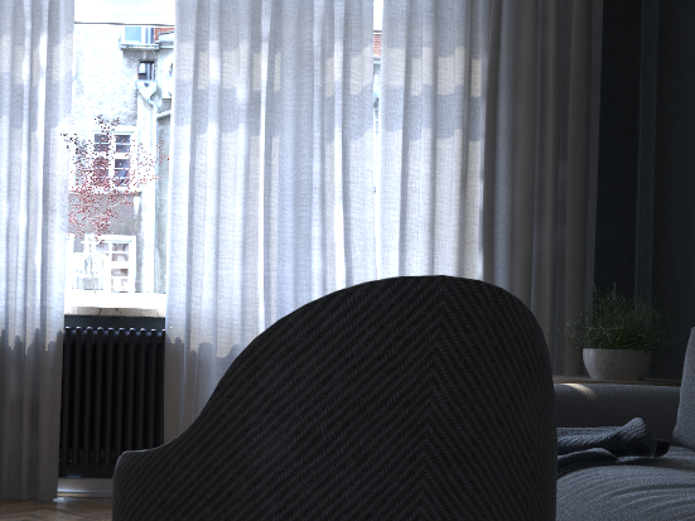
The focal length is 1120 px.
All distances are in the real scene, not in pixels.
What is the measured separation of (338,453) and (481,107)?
12.3 ft

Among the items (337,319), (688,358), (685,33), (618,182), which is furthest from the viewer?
(618,182)

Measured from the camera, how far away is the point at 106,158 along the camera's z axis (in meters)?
4.73

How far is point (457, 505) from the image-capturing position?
53.2 inches

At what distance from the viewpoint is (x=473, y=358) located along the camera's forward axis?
134cm

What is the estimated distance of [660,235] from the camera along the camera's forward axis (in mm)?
4822

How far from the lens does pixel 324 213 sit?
4.74 metres

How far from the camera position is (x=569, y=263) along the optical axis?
484 cm

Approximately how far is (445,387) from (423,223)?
3.54 meters

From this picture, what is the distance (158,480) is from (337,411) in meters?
0.27

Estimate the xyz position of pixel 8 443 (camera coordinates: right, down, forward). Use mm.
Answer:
(-1430, 770, 4588)

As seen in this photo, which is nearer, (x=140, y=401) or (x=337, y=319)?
(x=337, y=319)

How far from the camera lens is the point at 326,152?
4.76m

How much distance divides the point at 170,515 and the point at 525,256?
3.59 meters

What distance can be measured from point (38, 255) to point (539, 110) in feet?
7.32

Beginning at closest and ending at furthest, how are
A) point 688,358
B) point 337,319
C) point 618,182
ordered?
point 337,319
point 688,358
point 618,182

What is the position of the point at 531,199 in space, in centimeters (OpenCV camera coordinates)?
(77, -25, 484)

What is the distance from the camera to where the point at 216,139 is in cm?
479

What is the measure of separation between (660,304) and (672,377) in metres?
0.34

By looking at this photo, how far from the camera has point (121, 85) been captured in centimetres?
516

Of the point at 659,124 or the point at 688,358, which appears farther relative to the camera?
the point at 659,124

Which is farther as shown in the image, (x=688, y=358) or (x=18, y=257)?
(x=18, y=257)

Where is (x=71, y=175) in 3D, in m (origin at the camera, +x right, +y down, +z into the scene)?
(-1.28, -0.39, 5.11)
